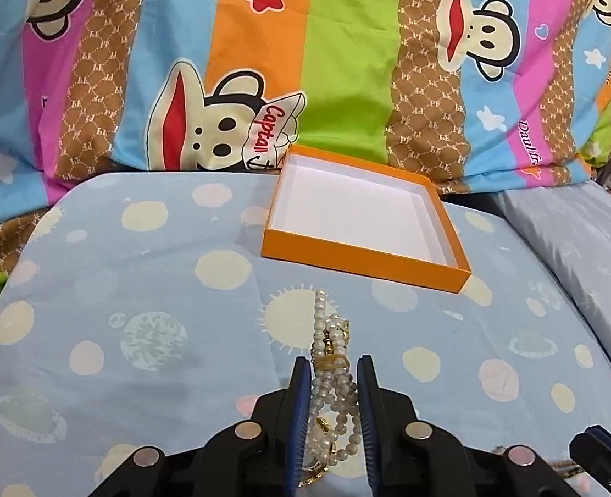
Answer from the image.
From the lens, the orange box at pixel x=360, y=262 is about 31.1 cm away.
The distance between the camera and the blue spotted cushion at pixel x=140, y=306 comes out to 24.5 cm.
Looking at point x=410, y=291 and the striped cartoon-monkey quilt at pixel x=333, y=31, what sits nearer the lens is point x=410, y=291.
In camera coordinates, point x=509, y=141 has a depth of 53.7 cm.
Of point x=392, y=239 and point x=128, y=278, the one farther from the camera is point x=392, y=239.
